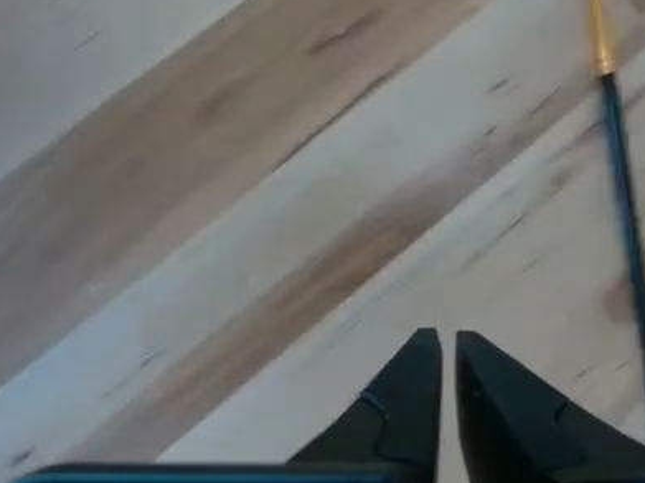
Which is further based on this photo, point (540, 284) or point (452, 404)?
point (540, 284)

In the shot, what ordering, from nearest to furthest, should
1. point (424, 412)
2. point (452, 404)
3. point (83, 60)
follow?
point (424, 412) → point (452, 404) → point (83, 60)

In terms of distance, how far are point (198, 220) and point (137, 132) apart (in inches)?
1.14

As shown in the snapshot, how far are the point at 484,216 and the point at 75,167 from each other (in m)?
0.12

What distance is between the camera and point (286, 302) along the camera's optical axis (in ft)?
0.54

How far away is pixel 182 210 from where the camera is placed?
6.30 inches

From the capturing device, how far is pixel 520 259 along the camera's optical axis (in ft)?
0.56

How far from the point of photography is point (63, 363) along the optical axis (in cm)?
15.9

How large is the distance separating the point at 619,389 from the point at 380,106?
0.420ft

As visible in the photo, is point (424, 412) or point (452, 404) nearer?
point (424, 412)

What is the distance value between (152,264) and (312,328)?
0.05m

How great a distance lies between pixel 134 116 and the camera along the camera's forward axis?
158 mm

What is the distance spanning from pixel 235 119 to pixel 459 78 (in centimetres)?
7.0

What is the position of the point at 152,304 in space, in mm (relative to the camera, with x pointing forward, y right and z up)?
(160, -48, -18)

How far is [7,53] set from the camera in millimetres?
155

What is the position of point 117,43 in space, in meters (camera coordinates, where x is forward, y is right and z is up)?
(0.157, -0.055, 0.054)

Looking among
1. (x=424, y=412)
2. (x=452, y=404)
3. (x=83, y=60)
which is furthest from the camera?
(x=83, y=60)

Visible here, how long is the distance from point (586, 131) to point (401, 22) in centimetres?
7.0

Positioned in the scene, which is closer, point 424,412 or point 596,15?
point 424,412

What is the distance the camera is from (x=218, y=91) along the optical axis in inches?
6.28

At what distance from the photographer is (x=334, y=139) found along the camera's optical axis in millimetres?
163

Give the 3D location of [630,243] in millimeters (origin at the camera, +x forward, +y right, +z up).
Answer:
(171, 106, 0)

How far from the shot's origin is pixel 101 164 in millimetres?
158
